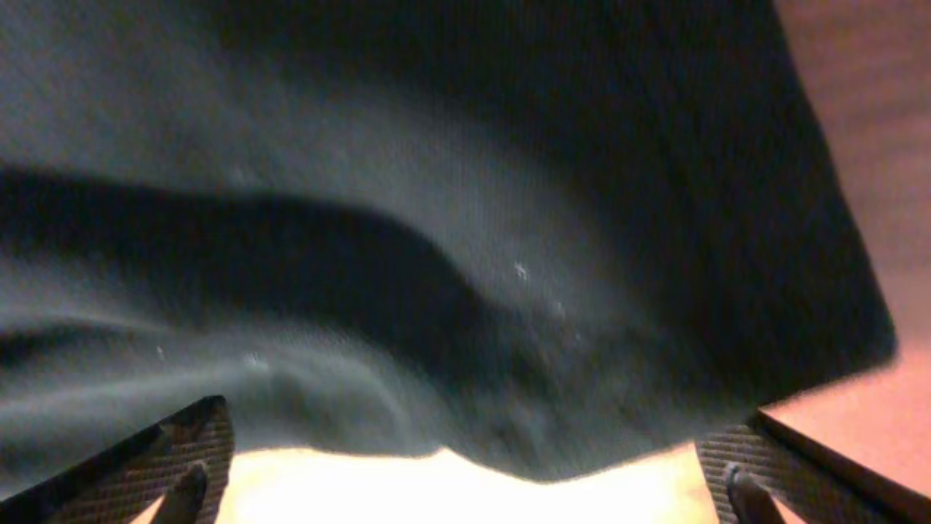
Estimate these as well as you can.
Estimate the straight-line distance from the gripper tips to the black fabric at pixel [457, 224].
(a) 7 centimeters (b) 3 centimeters (c) 4 centimeters
(c) 4 centimeters
